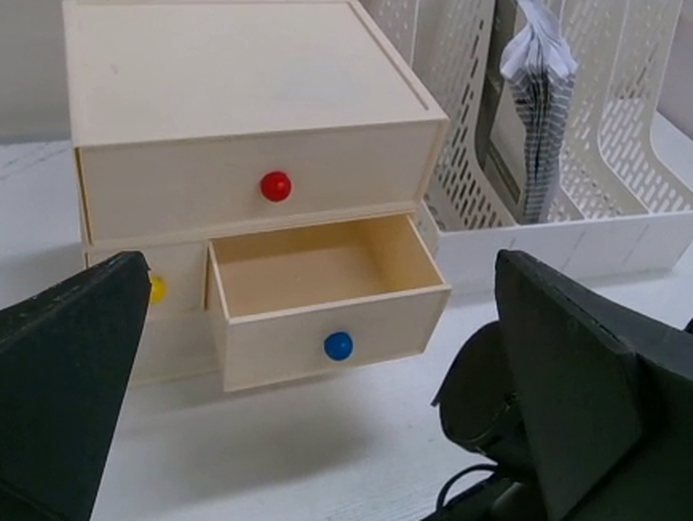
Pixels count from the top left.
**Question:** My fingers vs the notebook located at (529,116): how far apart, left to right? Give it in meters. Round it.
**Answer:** 0.16 to the right

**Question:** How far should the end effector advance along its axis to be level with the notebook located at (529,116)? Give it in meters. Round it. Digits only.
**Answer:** 0.29

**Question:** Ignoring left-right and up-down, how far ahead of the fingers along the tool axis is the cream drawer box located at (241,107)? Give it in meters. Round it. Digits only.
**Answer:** 0.20

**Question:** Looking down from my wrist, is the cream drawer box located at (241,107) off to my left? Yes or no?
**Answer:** Yes.

